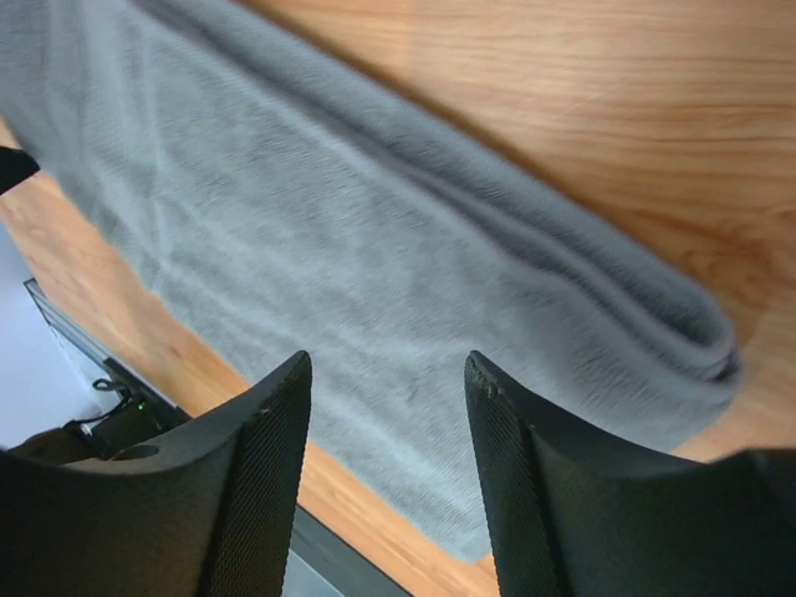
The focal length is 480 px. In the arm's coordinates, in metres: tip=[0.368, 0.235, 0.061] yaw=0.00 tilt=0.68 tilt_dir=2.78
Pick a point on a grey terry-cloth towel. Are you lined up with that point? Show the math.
Grey terry-cloth towel: at (296, 210)
Spot straight below the gripper: (441, 313)
Error right in the image ≈ -0.066 m
Error up in the image ≈ 0.021 m
Image right, in the arm's axes = (cos(yaw), sin(yaw)) = (cos(0.00), sin(0.00)) = (1.000, 0.000)
Image up, in the arm's axes = (-sin(yaw), cos(yaw)) = (0.000, 1.000)
Move = error right * image right + error up * image up = -0.066 * (1.000, 0.000) + 0.021 * (0.000, 1.000) = (-0.066, 0.021) m
Goal = tip + move = (0.368, 0.235) + (-0.066, 0.021) = (0.302, 0.256) m
Distance to move = sqrt((-0.066)^2 + 0.021^2) = 0.069 m
Lined up (within 0.02 m)? 0.069 >= 0.02, so no
